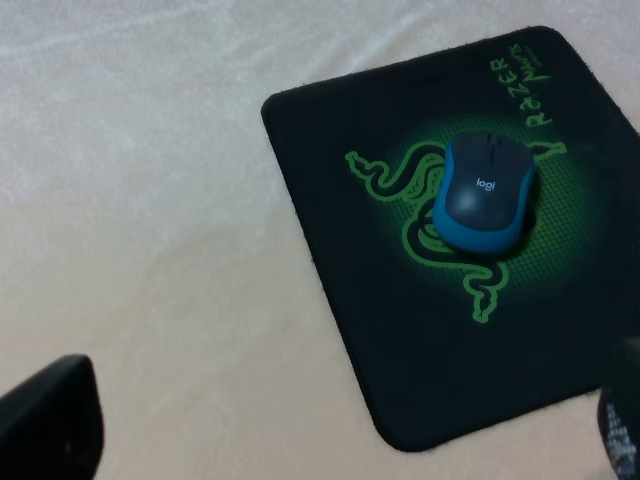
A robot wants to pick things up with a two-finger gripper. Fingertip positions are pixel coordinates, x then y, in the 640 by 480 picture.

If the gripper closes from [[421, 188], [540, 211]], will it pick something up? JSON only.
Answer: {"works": true}

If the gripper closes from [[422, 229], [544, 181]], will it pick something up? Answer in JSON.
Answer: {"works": true}

